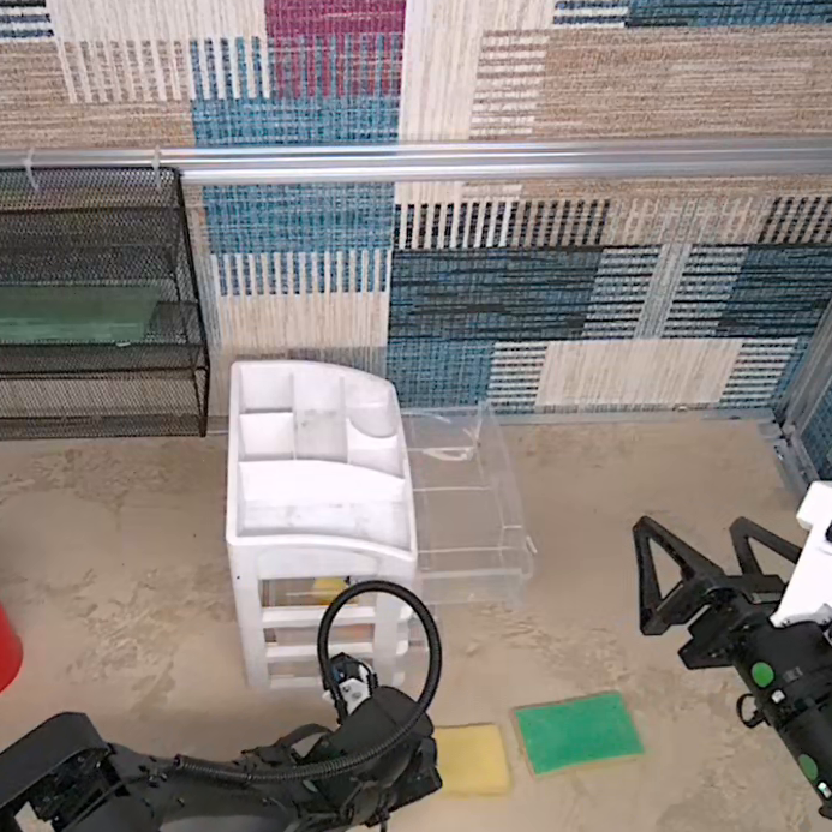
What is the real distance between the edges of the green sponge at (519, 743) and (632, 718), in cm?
12.4
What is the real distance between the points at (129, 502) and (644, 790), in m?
0.68
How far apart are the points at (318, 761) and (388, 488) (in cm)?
27.5
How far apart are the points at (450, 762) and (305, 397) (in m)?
0.40
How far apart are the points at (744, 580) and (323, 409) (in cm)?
48.8
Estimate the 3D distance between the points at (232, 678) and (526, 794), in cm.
32.5
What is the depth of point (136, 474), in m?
1.18
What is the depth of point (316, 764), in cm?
72.4
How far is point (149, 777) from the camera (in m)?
0.53
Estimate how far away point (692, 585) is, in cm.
56.4
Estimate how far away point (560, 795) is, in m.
0.91
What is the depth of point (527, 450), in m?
1.20
